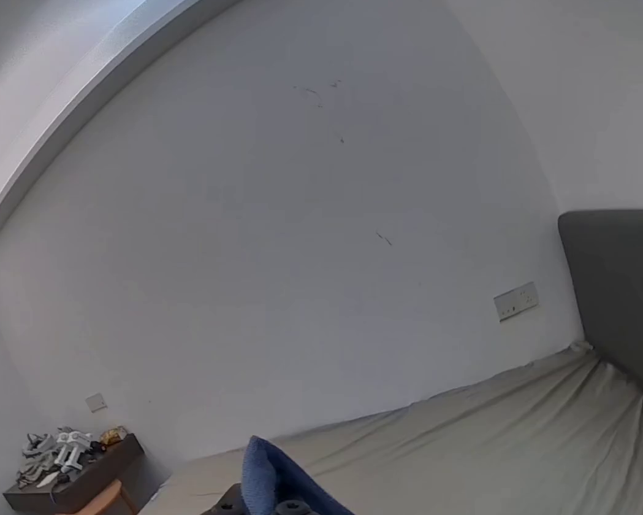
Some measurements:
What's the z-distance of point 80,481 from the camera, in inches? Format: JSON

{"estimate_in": 44.0}

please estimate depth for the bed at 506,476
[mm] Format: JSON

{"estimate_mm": 696}

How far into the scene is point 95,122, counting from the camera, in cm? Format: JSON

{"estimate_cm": 146.7}

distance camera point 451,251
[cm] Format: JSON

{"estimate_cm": 123.7}

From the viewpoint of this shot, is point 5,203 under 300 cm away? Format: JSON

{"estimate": true}

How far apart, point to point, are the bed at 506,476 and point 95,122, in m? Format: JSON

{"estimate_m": 2.184}

